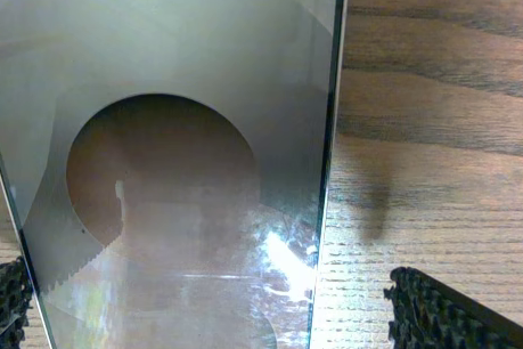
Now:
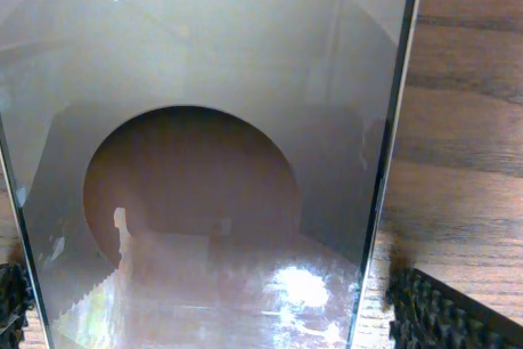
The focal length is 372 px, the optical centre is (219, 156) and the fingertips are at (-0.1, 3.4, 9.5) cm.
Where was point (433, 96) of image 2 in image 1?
[374, 78]
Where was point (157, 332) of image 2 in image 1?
[143, 300]
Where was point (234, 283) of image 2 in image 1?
[206, 251]
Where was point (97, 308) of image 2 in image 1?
[88, 281]
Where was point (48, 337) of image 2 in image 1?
[42, 311]
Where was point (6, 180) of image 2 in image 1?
out of view
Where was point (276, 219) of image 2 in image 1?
[239, 191]
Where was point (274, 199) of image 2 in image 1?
[238, 174]
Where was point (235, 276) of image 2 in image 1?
[207, 244]
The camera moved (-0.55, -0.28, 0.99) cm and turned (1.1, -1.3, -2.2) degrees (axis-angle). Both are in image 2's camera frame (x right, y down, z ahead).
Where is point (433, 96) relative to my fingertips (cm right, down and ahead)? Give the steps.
Match in image 1: (374, 78)
Lens distortion: small
Without the rotation = (374, 78) rotated by (-1.1, 1.3, 2.2) degrees = (386, 91)
Parallax in x = 386 - 433 = -47 px
Pixels from centre = 386 - 219 = 167 px
Depth = (focal length * move right - pixels from centre * move ahead) / parallax = (372 * (-0.55) - 167 * 0.99) / (-47) = (-204.6 - 165.33) / (-47) = -369.93 / (-47) = 7.9 cm
Right of the camera = (x - centre x) * depth / focal length = (433 - 219) * 7.9 / 372 = 4.5 cm
Down from the camera = (y - centre y) * depth / focal length = (96 - 156) * 7.9 / 372 = -1.3 cm
Offset = (right, down, depth) - fingertips = (4.5, -1.3, 7.9) - (-0.1, 3.4, 9.5) = (4.6, -4.7, -1.6) cm
Between the fingers? no
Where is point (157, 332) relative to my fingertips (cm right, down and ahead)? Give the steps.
Match in image 1: (143, 300)
Lens distortion: small
Without the rotation = (143, 300) rotated by (-1.1, 1.3, 2.2) degrees = (146, 305)
Parallax in y = 305 - 332 = -27 px
Pixels from centre = 305 - 156 = 149 px
Depth = (focal length * move down - pixels from centre * move ahead) / parallax = (372 * (-0.28) - 149 * 0.99) / (-27) = (-104.16 - 147.51) / (-27) = -251.67 / (-27) = 9.3 cm
Right of the camera = (x - centre x) * depth / focal length = (157 - 219) * 9.3 / 372 = -1.6 cm
Down from the camera = (y - centre y) * depth / focal length = (332 - 156) * 9.3 / 372 = 4.4 cm
Offset = (right, down, depth) - fingertips = (-1.6, 4.4, 9.3) - (-0.1, 3.4, 9.5) = (-1.5, 1.0, -0.2) cm
Between the fingers? yes
